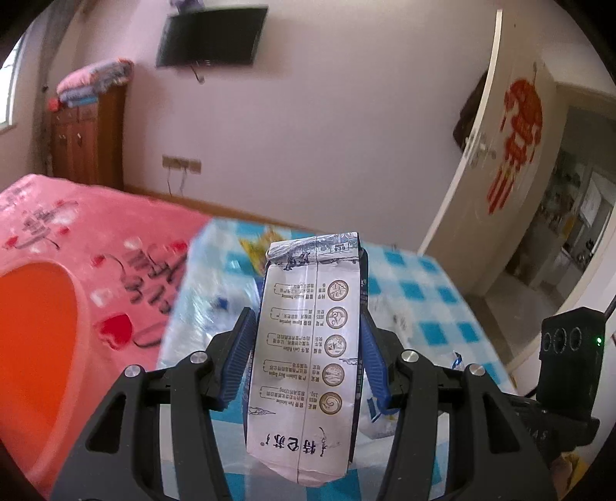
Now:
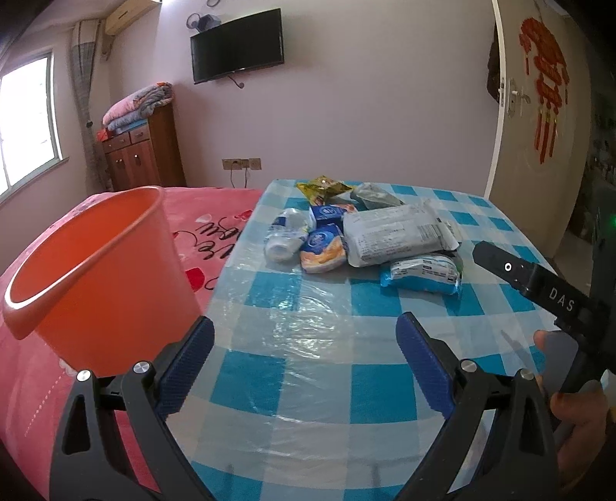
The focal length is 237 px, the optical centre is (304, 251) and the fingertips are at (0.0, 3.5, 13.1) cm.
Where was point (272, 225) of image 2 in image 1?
[211, 307]
